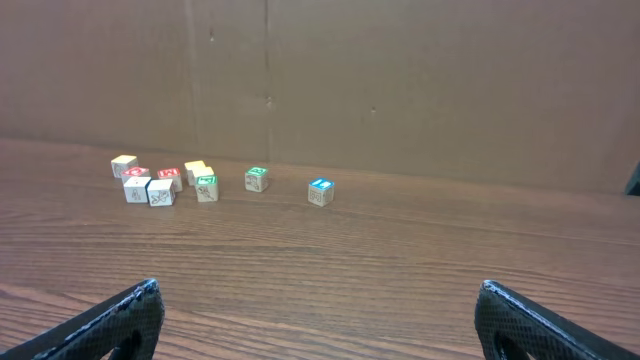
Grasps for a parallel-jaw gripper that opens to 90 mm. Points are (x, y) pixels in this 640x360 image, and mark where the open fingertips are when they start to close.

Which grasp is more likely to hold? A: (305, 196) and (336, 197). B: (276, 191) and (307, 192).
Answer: A

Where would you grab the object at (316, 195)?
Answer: [[299, 203], [341, 193]]

